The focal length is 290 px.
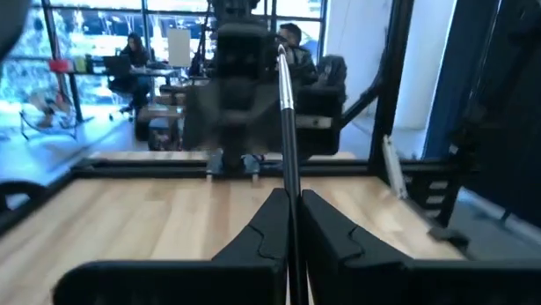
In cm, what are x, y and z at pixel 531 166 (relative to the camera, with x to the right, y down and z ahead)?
(176.9, 9.3, 191.6)

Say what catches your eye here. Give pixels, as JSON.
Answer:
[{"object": "thin black makeup brush", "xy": [285, 117]}]

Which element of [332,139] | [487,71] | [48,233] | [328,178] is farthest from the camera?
[487,71]

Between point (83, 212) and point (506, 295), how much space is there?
2.047 ft

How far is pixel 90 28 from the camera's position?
3.54 meters

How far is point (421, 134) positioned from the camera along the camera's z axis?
3849 millimetres

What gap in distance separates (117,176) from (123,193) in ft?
0.29

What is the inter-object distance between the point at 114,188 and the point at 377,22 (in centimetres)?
401.2

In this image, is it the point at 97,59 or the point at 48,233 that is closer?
the point at 48,233

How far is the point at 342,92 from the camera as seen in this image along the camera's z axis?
0.794ft

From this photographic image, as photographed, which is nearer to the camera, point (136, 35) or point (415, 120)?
point (136, 35)

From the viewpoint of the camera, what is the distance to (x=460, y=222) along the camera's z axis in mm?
2056

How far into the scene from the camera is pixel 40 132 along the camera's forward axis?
339.7 cm

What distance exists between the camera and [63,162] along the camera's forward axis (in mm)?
2708

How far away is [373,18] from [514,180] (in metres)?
2.62

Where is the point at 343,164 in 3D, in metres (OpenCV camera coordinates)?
(0.192, 0.031, 0.752)

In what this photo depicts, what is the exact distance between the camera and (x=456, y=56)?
2.50 metres

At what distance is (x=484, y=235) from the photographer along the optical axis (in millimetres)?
1911
